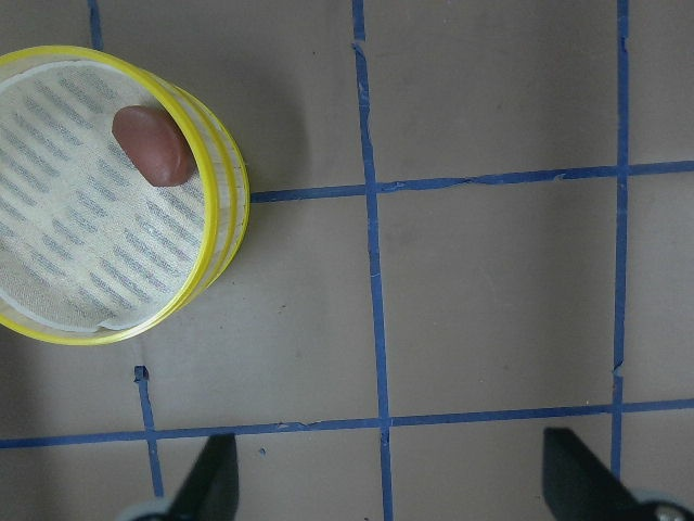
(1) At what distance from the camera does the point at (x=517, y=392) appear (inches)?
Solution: Roughly 20.2 in.
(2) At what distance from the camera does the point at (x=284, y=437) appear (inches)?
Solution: Roughly 20.7 in.
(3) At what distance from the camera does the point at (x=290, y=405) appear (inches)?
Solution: Roughly 20.5 in.
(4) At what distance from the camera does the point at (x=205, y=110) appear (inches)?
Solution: Roughly 17.7 in.
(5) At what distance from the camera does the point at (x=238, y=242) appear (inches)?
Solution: Roughly 18.7 in.
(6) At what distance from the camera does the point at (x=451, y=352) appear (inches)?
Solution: Roughly 19.9 in.
